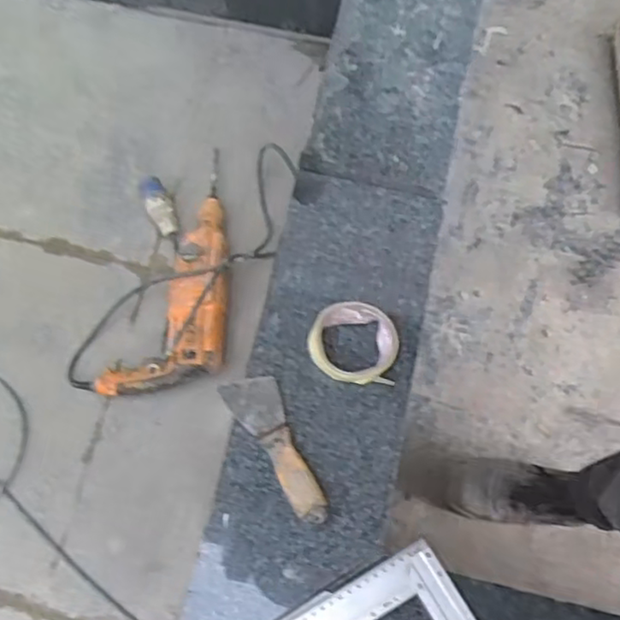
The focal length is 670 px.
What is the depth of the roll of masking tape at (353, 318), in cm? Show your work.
Edge pixels: (306, 343), (400, 343)
True size across the view ≈ 9.9 cm
Size in pixels = 400 − 306 = 94 px
Depth = focal length × true size / size in pixels = 670 × 9.9 / 94 = 70.6 cm
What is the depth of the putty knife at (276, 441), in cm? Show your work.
Edge pixels: (244, 377), (318, 524)
True size across the view ≈ 16.8 cm
Size in pixels = √((318 − 244)² + (524 − 377)²) = 165 px
Depth = focal length × true size / size in pixels = 670 × 16.8 / 165 = 68.2 cm
